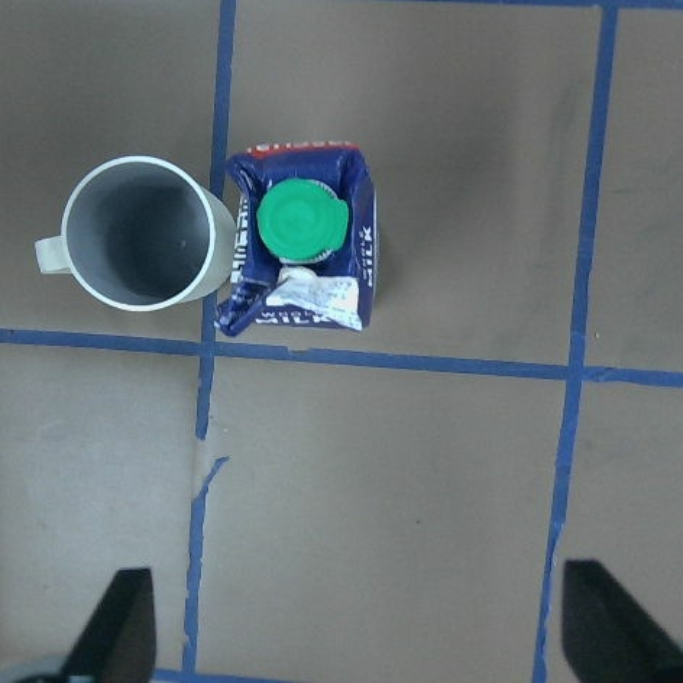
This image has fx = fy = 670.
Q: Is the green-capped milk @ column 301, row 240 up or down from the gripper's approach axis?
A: up
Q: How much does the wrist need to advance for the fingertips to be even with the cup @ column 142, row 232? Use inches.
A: 11.8
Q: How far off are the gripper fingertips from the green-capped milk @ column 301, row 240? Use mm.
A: 133
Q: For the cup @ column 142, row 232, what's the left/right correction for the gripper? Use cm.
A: 12.2 to the left
